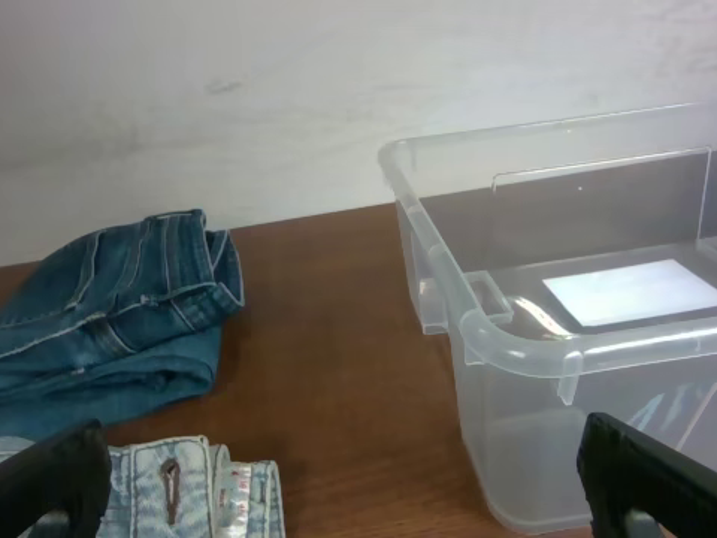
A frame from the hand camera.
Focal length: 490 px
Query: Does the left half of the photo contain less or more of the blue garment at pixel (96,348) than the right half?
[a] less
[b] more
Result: b
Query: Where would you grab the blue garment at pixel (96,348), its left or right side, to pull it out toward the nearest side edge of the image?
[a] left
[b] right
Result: a
